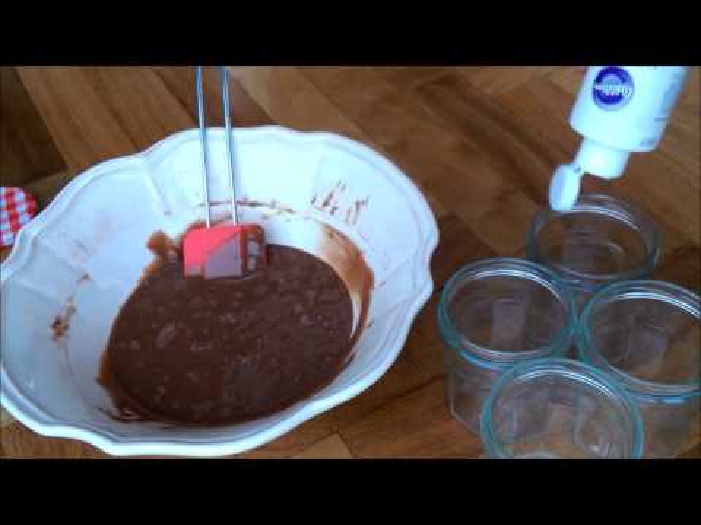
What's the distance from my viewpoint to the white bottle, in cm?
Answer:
about 57.6 cm
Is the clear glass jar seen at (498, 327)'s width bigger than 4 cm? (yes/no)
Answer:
yes
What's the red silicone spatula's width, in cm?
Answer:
about 4.7 cm
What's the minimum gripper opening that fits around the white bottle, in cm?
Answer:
about 5.1 cm
